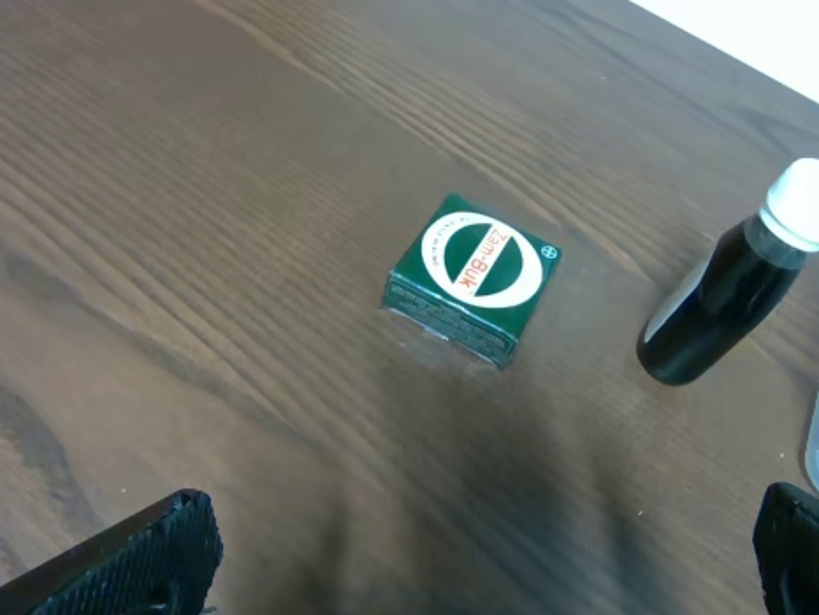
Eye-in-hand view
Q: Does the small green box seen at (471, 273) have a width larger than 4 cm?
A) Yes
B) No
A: A) Yes
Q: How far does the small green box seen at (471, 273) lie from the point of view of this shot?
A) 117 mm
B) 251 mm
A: B) 251 mm
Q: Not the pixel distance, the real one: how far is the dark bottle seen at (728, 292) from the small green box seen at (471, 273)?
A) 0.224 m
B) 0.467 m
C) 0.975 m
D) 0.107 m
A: D) 0.107 m
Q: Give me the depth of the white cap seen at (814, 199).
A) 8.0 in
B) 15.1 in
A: A) 8.0 in
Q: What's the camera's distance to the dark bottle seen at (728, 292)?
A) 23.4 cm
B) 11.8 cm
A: A) 23.4 cm
